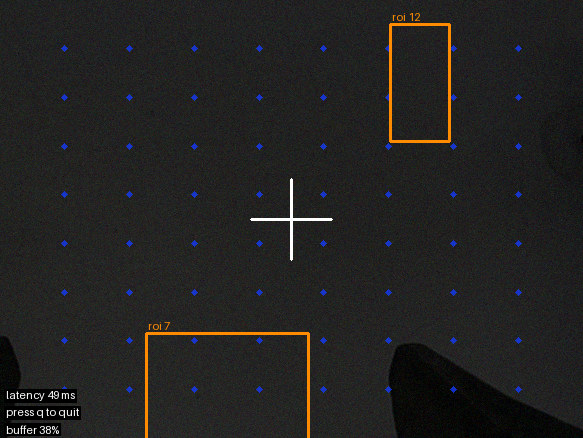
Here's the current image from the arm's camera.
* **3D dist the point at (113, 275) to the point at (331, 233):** 5 inches
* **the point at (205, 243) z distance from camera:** 13 inches
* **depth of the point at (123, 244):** 12 inches
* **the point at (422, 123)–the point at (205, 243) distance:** 7 inches
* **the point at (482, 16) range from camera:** 19 inches
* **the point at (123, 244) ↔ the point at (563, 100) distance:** 14 inches
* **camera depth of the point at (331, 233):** 15 inches
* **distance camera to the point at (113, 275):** 12 inches
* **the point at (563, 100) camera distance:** 20 inches
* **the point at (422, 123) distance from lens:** 17 inches
